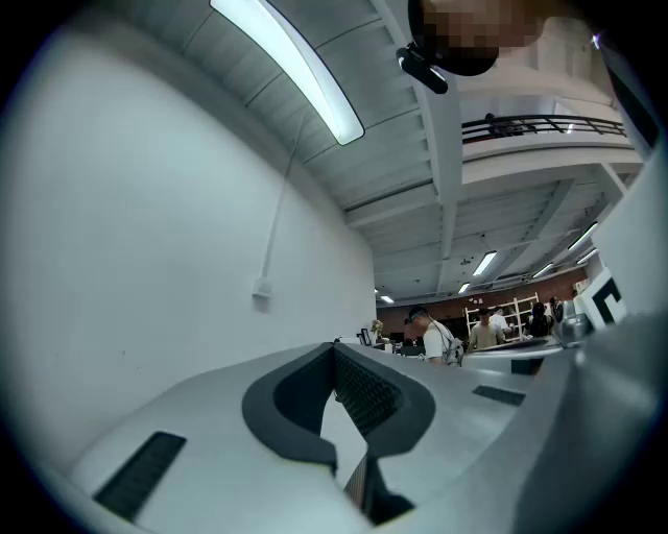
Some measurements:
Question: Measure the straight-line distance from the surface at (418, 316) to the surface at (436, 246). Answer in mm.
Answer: about 1722 mm

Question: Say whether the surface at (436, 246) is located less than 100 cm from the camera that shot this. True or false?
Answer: false

